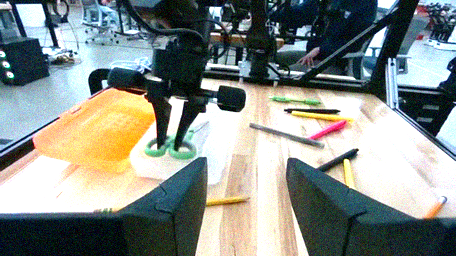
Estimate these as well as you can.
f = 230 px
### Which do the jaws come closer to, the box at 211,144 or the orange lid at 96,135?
The box

